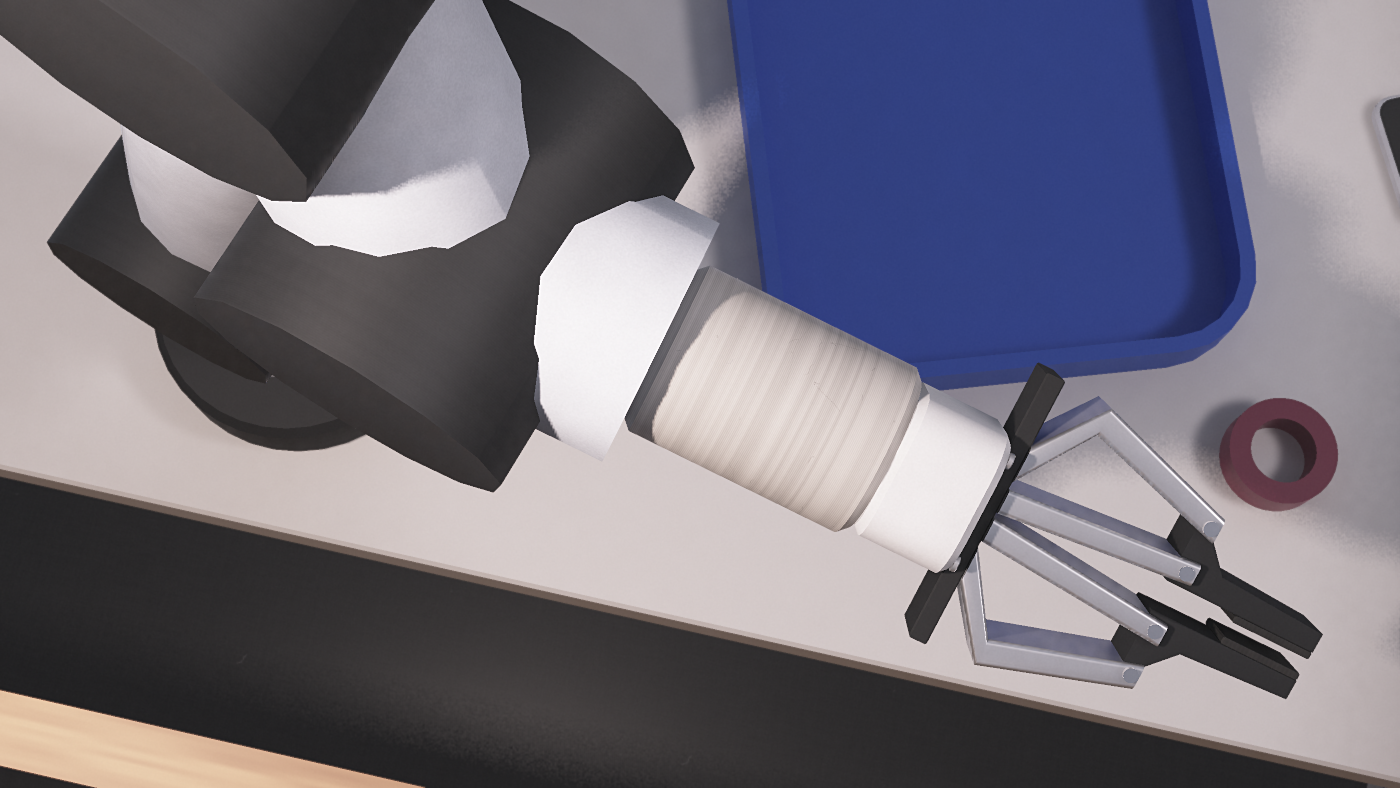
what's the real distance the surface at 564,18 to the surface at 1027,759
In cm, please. Straight-line distance, the surface at 564,18 to the surface at 1027,759: 80.5 centimetres.
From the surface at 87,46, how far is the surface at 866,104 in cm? The actual distance between the surface at 87,46 and the surface at 866,104 is close to 60.4 centimetres.
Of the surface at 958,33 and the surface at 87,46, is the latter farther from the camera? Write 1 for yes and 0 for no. 0
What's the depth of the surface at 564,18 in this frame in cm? In camera coordinates, the surface at 564,18 has a depth of 102.7 centimetres.
